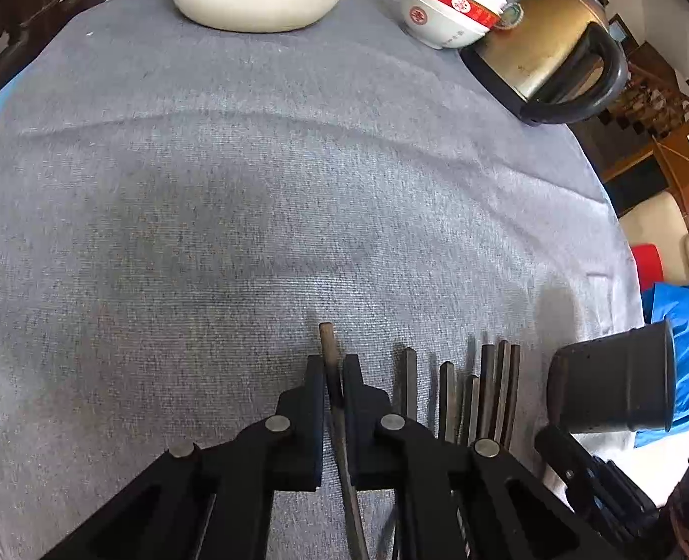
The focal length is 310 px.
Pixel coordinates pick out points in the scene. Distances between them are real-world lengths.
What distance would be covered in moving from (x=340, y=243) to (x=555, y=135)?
456mm

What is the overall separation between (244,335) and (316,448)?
6.2 centimetres

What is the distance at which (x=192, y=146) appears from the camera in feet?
0.442

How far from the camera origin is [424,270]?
165 millimetres

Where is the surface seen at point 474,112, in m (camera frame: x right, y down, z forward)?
(0.133, -0.167, 0.254)

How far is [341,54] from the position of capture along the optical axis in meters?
0.207

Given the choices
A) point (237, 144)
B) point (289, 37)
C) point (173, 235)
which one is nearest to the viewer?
point (173, 235)

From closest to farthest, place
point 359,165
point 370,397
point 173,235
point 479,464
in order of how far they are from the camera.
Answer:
point 479,464
point 370,397
point 173,235
point 359,165

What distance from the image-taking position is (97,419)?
0.274ft

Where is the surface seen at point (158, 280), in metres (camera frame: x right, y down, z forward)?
(-0.077, 0.000, 0.111)

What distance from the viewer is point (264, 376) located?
0.118 meters

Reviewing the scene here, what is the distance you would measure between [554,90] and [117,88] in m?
0.420

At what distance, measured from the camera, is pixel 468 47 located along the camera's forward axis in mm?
294

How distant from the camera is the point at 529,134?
30.4 cm

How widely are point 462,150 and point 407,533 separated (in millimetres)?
246

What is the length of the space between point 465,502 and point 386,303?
101 millimetres

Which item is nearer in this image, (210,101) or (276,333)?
(276,333)

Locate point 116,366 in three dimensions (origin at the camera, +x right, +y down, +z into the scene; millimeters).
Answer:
(-91, 35, 94)

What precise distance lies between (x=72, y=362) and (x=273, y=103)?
0.580 ft

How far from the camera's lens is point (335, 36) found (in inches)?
8.53

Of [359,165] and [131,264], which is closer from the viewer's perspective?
[131,264]

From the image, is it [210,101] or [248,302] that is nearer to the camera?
[248,302]

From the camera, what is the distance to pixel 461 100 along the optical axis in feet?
0.830
